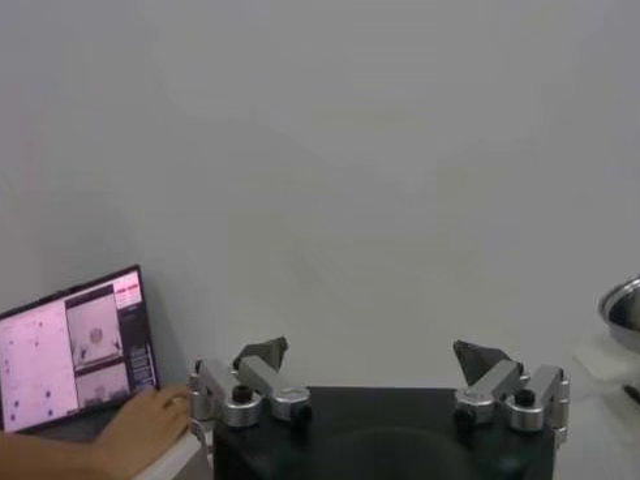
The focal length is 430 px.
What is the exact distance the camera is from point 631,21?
58.9 centimetres

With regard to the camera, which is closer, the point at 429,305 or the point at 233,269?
the point at 429,305

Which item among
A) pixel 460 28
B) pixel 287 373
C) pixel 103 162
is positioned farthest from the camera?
pixel 103 162

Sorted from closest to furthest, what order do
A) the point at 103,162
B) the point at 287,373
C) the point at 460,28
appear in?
the point at 460,28, the point at 287,373, the point at 103,162

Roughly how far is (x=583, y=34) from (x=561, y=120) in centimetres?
12.9

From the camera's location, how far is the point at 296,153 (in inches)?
29.15

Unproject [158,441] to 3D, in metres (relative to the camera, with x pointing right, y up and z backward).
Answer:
(-0.194, -0.243, -0.531)

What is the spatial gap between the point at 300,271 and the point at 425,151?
0.961 feet

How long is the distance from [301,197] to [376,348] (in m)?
0.289

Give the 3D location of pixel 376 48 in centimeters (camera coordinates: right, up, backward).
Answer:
(9.2, 31.0, -69.2)

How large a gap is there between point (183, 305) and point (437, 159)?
525 mm

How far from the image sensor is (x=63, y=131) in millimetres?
854

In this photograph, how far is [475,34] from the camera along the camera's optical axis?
650 millimetres

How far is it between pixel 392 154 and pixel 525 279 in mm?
295

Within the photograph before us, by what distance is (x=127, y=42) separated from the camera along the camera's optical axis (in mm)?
806

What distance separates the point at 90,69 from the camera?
829mm

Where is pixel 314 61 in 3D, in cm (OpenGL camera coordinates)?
(-0.7, 29.7, -72.0)

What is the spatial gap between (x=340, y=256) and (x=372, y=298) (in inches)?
3.49

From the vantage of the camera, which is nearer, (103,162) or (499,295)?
(499,295)

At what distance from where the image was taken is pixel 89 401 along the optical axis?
79.8 centimetres

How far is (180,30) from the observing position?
77.8cm

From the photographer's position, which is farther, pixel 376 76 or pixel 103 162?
pixel 103 162

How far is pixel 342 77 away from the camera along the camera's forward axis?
2.330 ft
